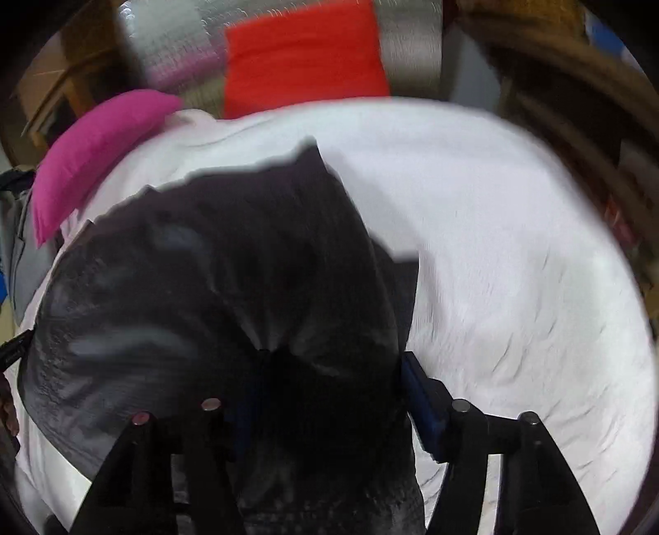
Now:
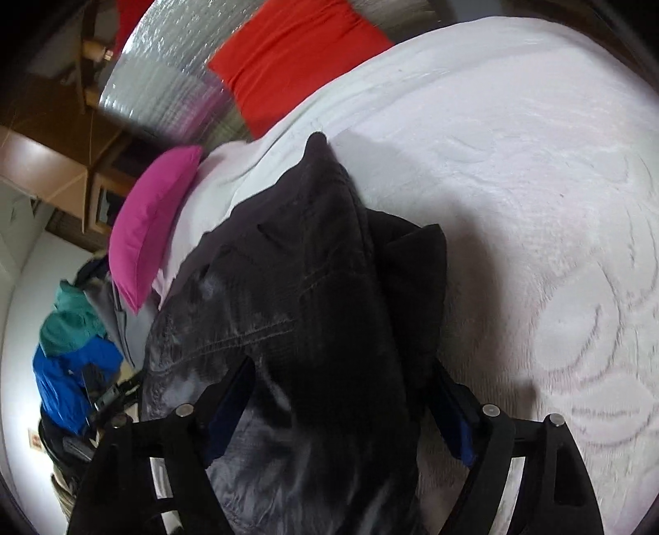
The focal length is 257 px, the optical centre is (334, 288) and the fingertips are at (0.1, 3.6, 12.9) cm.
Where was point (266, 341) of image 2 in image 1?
[254, 306]
